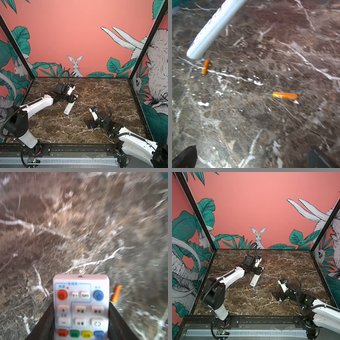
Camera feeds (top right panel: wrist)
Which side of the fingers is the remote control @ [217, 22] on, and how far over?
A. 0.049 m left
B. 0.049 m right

A

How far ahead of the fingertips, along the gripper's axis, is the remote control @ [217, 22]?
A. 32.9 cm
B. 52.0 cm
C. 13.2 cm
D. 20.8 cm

C

